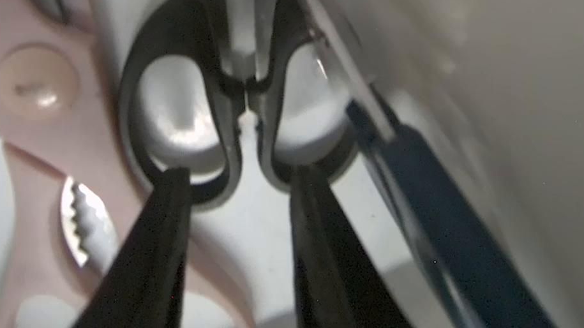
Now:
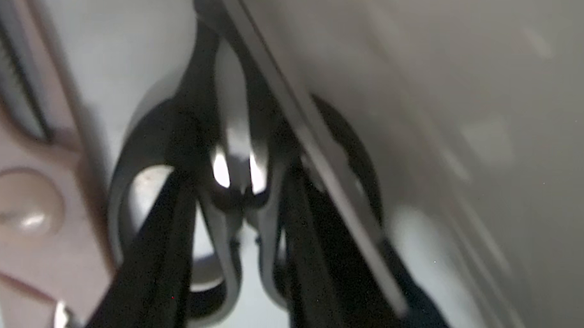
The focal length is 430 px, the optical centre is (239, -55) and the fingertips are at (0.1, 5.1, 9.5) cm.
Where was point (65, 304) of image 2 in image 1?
[73, 181]
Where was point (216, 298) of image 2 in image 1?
[218, 185]
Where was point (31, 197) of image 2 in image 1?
[48, 72]
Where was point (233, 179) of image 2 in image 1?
[238, 70]
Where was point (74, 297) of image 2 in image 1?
[82, 174]
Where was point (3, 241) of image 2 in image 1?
[18, 114]
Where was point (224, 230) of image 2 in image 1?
[229, 116]
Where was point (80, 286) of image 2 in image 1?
[88, 164]
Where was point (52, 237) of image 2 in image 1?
[65, 112]
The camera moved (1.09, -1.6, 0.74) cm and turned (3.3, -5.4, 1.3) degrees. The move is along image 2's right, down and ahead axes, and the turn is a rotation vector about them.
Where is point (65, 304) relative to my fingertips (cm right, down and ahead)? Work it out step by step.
In image 1: (73, 181)
Lens distortion: small
Without the rotation = (73, 181) rotated by (-3.3, 5.4, -1.3) degrees = (119, 210)
Shift in y = 210 - 304 = -94 px
Pixels from centre = 210 - (-55) = 265 px
Depth = (focal length * move down - pixels from centre * move ahead) / shift = (430 * (-1.6) - 265 * 0.74) / (-94) = (-688 - 196.1) / (-94) = -884.1 / (-94) = 9.4 cm
Right of the camera: about -3.8 cm
Down from the camera: about 7.3 cm
From the fingertips = (right, down, depth) - fingertips = (-3.8, 7.3, 9.4) - (0.1, 5.1, 9.5) = (-3.9, 2.2, -0.1) cm
Would closing now pinch that exact spot? no
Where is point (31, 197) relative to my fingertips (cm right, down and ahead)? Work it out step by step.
In image 1: (48, 72)
Lens distortion: small
Without the rotation = (48, 72) rotated by (-3.3, 5.4, -1.3) degrees = (95, 98)
Shift in y = 98 - 197 = -99 px
Pixels from centre = 98 - (-55) = 153 px
Depth = (focal length * move down - pixels from centre * move ahead) / shift = (430 * (-1.6) - 153 * 0.74) / (-99) = (-688 - 113.22) / (-99) = -801.22 / (-99) = 8.1 cm
Right of the camera: about -3.9 cm
Down from the camera: about 4.4 cm
From the fingertips = (right, down, depth) - fingertips = (-3.9, 4.4, 8.1) - (0.1, 5.1, 9.5) = (-4.0, -0.7, -1.4) cm
Would closing now pinch that exact spot? maybe
